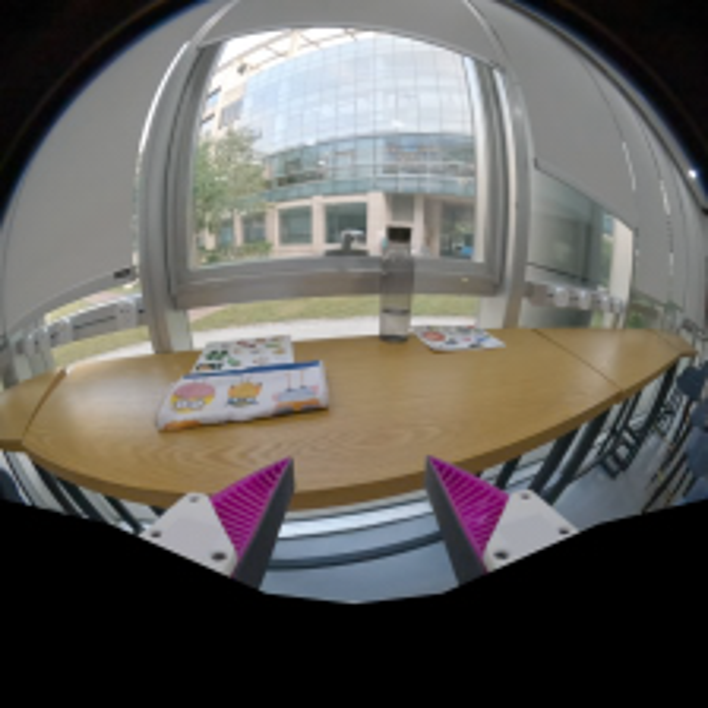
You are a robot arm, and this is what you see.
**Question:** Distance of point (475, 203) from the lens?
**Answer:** The z-distance from the camera to point (475, 203) is 68.1 cm.

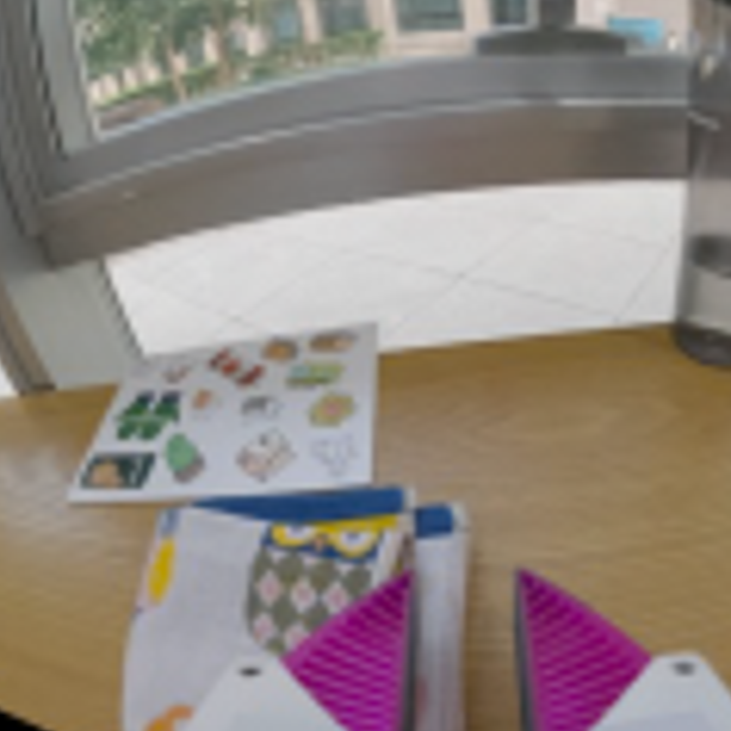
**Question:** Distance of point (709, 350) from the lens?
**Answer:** The z-distance from the camera to point (709, 350) is 29.3 cm.

